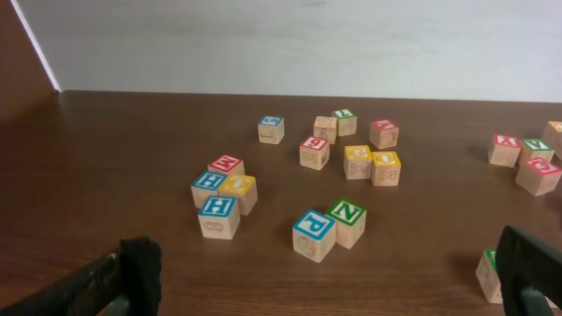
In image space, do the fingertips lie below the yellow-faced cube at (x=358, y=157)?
yes

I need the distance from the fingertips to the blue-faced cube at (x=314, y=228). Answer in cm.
20.0

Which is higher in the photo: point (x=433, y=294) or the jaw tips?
the jaw tips

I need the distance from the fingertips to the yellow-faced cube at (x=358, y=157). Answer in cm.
29.8

